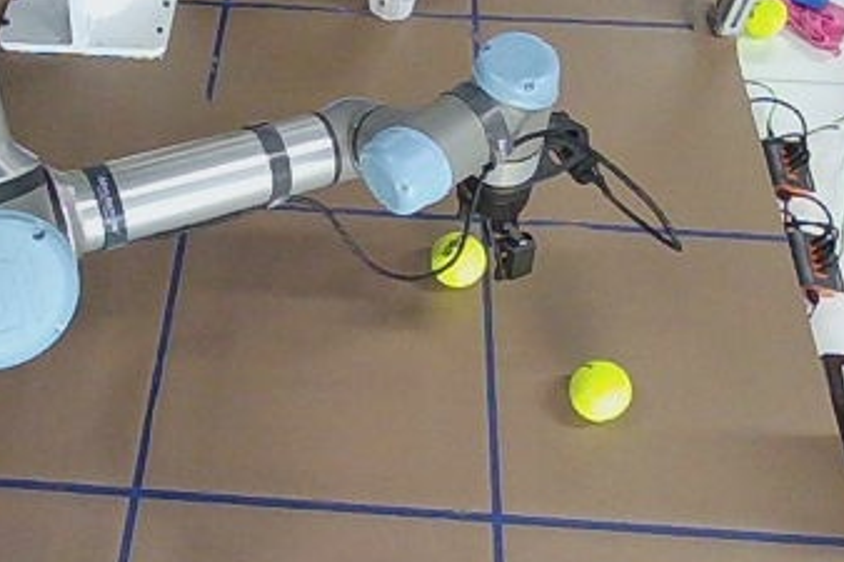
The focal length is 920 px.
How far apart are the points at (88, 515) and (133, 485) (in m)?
0.056
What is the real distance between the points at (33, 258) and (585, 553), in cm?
68.0
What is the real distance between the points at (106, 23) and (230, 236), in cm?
44.7
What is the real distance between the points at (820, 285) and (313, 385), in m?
0.729
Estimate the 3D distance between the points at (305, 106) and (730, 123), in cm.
61.5
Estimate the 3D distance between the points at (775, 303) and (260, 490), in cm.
68.2
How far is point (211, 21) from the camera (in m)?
1.453
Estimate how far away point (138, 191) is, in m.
0.815
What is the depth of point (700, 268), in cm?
119.2
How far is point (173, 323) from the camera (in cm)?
114.4
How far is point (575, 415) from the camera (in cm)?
106.8
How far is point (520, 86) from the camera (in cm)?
79.6
